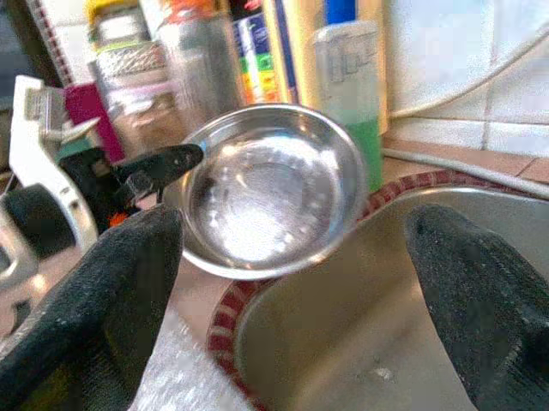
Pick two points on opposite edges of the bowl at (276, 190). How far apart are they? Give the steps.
Actual span: about 14.7 cm
Edges: (179, 199), (366, 182)
Span in the image = sqrt((366 - 179)^2 + (199 - 182)^2) = 188 px
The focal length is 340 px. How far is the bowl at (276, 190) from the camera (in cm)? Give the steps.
Depth = focal length * actual span / span in the image = 340 * 14.7 / 188 = 26.6 cm
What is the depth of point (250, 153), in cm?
30.1
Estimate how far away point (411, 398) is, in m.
0.326
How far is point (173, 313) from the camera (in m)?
0.244
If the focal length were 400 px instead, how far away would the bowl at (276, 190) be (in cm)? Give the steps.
Depth = focal length * actual span / span in the image = 400 * 14.7 / 188 = 31.3 cm
